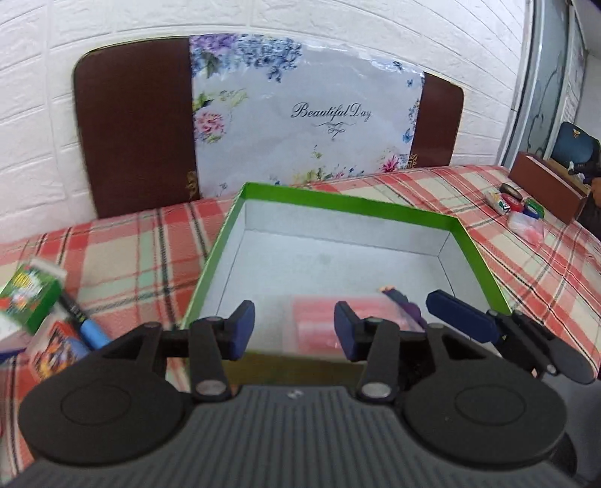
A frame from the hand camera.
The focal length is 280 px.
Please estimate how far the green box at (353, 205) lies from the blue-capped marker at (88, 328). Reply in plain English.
I'd say 30.4 cm.
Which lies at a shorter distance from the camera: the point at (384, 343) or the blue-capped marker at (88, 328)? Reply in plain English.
The point at (384, 343), I think.
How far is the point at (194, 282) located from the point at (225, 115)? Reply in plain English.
roughly 23.4 cm
